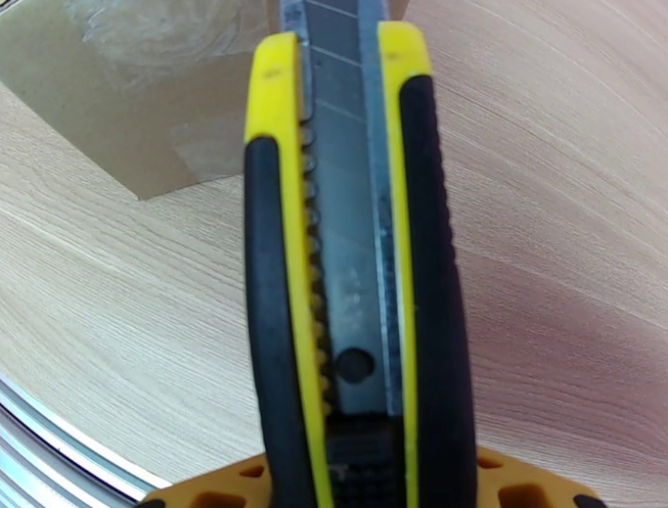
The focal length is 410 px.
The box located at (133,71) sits 4 inches from the camera.
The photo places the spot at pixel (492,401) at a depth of 8 inches.
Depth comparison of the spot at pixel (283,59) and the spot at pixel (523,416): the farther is the spot at pixel (523,416).
